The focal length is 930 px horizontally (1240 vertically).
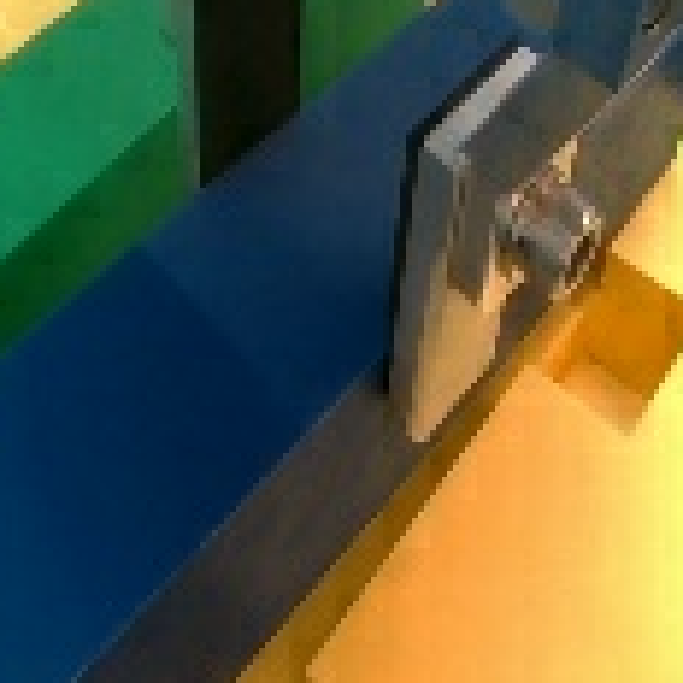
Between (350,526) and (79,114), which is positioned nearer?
(350,526)

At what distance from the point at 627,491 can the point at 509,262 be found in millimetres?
75

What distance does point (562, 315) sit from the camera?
212mm

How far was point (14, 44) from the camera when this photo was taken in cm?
24.7

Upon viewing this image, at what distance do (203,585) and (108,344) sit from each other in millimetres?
29

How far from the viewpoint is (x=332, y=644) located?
6.18 inches

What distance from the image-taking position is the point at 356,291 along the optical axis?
0.453 ft

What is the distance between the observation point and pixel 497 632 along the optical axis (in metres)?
0.159

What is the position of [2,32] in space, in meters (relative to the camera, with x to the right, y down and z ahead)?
(-0.091, -0.062, 0.249)

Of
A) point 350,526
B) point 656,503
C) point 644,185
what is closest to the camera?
point 350,526

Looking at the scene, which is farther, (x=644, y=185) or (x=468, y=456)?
(x=644, y=185)

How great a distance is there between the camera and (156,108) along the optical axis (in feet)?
0.622

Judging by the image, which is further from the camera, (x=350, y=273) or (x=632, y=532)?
(x=632, y=532)

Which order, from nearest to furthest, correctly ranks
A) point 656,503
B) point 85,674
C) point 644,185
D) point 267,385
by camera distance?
point 85,674 → point 267,385 → point 656,503 → point 644,185

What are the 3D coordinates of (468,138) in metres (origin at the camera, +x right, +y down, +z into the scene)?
(0.014, -0.017, 0.110)

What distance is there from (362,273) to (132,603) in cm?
5.3

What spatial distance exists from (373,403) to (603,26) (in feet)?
0.174

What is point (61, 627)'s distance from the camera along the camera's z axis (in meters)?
0.103

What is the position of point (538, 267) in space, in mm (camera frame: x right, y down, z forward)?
(23, -6, 112)

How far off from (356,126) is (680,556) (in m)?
0.081

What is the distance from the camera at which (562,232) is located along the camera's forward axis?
110 millimetres

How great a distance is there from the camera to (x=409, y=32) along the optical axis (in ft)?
0.569

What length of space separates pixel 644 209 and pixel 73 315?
14.0 cm
